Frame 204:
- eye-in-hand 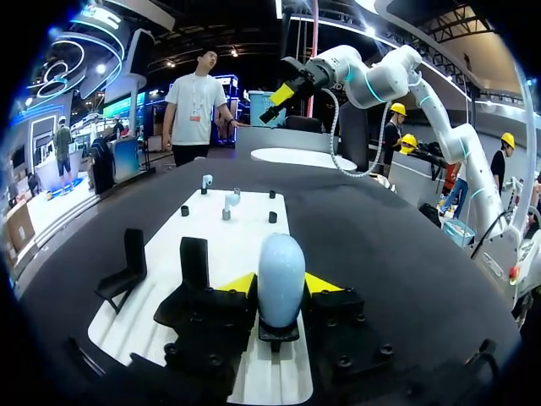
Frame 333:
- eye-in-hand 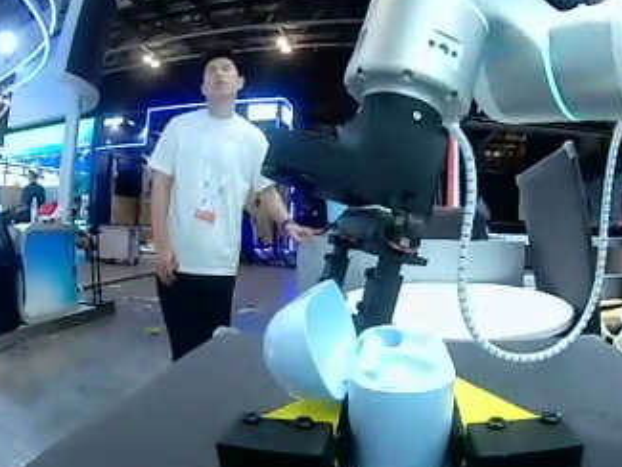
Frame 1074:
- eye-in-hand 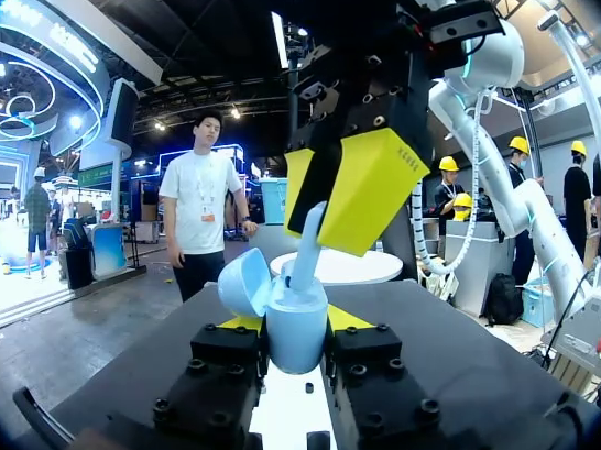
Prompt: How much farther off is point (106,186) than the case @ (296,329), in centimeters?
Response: Roughly 340.1 centimetres farther from the camera.

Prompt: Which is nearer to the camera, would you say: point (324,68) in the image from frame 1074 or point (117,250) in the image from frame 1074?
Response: Should be point (324,68) in the image from frame 1074.

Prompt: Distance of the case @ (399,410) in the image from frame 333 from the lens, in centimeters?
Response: Roughly 8.2 centimetres from the viewpoint.

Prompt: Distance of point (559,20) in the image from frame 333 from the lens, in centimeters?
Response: 23.5 centimetres or so.

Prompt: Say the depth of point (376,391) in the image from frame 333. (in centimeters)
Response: Somewhere near 8.4 centimetres.

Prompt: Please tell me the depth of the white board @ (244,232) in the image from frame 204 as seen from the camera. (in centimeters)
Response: It's about 19.7 centimetres away.

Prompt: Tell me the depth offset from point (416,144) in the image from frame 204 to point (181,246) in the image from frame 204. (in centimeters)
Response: Depth difference is -145.9 centimetres.

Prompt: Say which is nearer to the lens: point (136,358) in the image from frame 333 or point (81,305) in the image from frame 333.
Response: Pretty sure it's point (136,358) in the image from frame 333.

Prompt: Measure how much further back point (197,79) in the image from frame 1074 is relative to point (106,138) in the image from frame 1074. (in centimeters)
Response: Around 242.0 centimetres, I think.

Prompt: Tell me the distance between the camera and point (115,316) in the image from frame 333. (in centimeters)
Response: 326.1 centimetres, roughly.

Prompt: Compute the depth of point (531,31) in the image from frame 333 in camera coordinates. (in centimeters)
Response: That's 24.2 centimetres.

